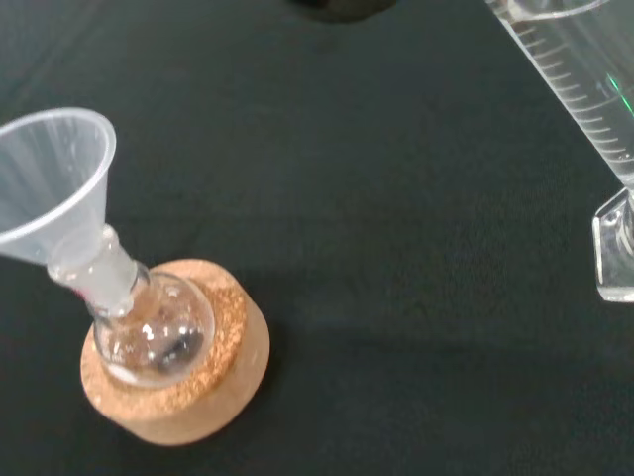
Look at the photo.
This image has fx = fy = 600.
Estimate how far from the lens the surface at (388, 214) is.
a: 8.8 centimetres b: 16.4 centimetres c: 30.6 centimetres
c
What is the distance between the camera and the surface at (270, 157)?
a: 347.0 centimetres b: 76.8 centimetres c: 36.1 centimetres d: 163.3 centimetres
c
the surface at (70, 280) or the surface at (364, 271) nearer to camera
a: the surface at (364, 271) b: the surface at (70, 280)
b
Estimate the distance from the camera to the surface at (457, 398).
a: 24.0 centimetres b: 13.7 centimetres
a
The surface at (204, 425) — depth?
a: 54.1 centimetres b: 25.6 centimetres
b
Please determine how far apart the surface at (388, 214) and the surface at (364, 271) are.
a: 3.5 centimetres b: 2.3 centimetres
a
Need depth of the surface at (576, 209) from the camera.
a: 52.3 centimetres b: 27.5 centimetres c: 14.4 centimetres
b
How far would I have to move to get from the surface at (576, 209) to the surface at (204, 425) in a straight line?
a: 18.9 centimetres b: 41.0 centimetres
a
